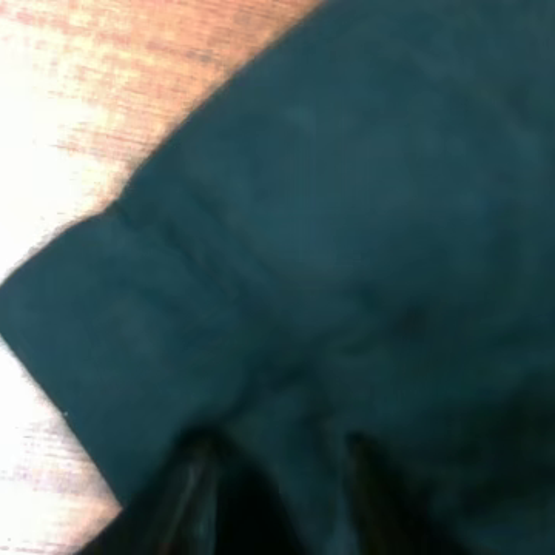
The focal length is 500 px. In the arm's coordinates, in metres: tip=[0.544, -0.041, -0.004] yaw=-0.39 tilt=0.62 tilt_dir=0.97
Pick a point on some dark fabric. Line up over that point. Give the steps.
Dark fabric: pixel (427, 255)
Where the gripper would land: (265, 443)
Gap right in the image ~ 0.039 m
Gap up in the image ~ 0.043 m
Image right, in the arm's axes = (cos(yaw), sin(yaw)) = (cos(-0.39), sin(-0.39)) = (0.925, -0.380)
Image up, in the arm's axes = (-sin(yaw), cos(yaw)) = (0.380, 0.925)
Move = gap right * image right + gap up * image up = 0.039 * (0.925, -0.380) + 0.043 * (0.380, 0.925) = (0.052, 0.025) m
New position = tip + move = (0.544, -0.041) + (0.052, 0.025) = (0.596, -0.016) m
Length of the move = sqrt(0.052**2 + 0.025**2) = 0.058 m
Lined up to begin with (within 0.02 m)? 0.058 >= 0.02, so no
